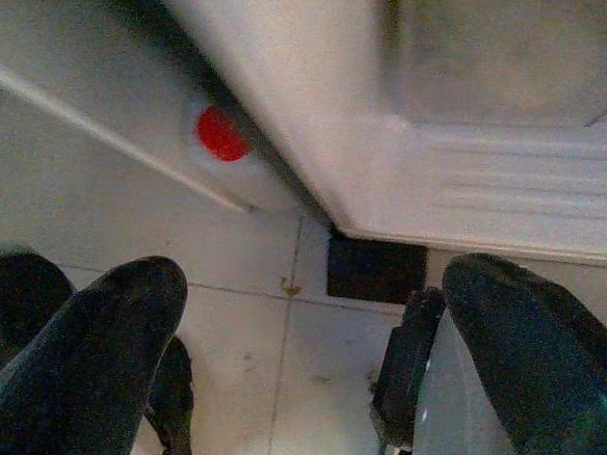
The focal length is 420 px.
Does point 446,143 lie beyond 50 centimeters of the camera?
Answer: No
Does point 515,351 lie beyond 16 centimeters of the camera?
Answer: No
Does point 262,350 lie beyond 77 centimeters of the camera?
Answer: No
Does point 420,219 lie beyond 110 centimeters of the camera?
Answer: No
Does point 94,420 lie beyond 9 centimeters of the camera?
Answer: No
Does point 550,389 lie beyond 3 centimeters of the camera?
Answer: Yes
